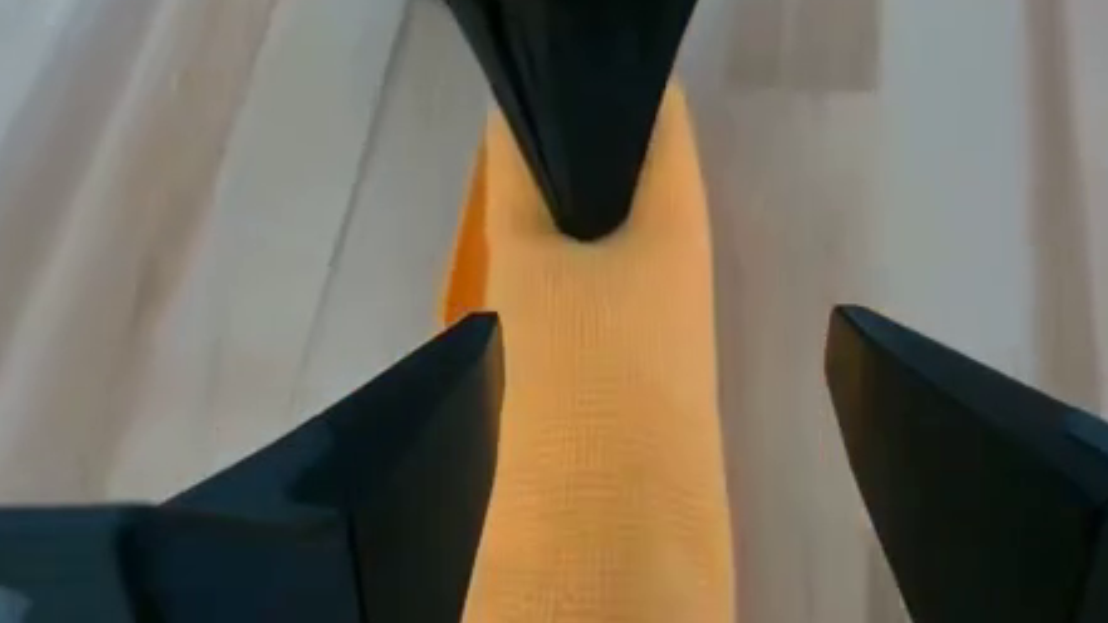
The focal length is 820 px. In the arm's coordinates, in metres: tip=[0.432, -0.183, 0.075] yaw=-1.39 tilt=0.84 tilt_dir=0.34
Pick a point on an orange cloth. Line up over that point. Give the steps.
Orange cloth: pixel (636, 295)
Spot straight below the gripper: (695, 450)
Gap right in the picture ≈ -0.009 m
Gap up in the picture ≈ 0.028 m
Picture right, in the arm's axes = (cos(yaw), sin(yaw)) = (cos(-1.39), sin(-1.39)) = (0.180, -0.984)
Picture up, in the arm's axes = (-sin(yaw), cos(yaw)) = (0.984, 0.180)
Move = gap right * picture right + gap up * picture up = -0.009 * (0.180, -0.984) + 0.028 * (0.984, 0.180) = (0.026, 0.014) m
Goal = tip + move = (0.432, -0.183) + (0.026, 0.014) = (0.458, -0.169) m
Distance to move = sqrt(0.026^2 + 0.014^2) = 0.030 m
Already lined up (within 0.02 m)? 0.030 >= 0.02, so no
